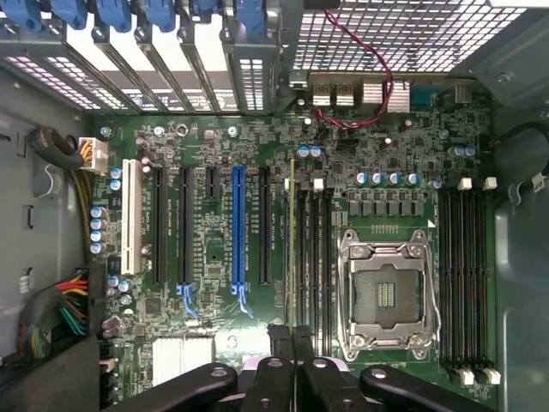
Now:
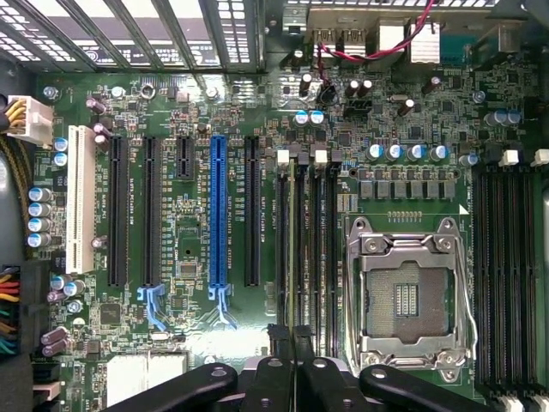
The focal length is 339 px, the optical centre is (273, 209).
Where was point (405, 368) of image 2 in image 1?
[384, 348]
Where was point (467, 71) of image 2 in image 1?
[434, 113]
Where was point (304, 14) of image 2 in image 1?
[306, 75]
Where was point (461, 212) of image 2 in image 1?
[429, 225]
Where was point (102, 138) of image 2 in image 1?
[148, 169]
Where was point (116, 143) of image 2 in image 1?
[158, 173]
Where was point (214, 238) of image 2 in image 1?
[235, 246]
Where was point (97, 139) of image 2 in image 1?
[144, 169]
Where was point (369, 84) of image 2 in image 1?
[356, 125]
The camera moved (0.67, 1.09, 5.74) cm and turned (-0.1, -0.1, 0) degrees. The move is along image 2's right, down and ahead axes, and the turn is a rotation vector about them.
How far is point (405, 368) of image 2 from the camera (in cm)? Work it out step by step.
Match in image 1: (384, 348)
Lens distortion: small
Corrected for the turn = (384, 348) rotated by (0.1, 0.1, 0) degrees = (385, 347)
Disparity in y = 347 - 368 = -21 px
Pixels from centre = 347 - 209 = 138 px
Depth = (focal length * move down - pixels from centre * move ahead) / disparity = (339 * 1.09 - 138 * 5.74) / (-21) = (369.51 - 792.12) / (-21) = -422.61 / (-21) = 20.1 cm
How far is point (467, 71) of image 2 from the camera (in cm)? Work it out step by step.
Match in image 1: (434, 113)
Lens distortion: small
Corrected for the turn = (434, 113) rotated by (0.1, 0.1, 0) degrees = (435, 112)
Disparity in y = 112 - 71 = 41 px
Pixels from centre = 112 - 209 = -97 px
Depth = (focal length * move down - pixels from centre * move ahead) / disparity = (339 * 1.09 - (-97) * 5.74) / 41 = (369.51 - (-556.78)) / 41 = 926.29 / 41 = 22.6 cm
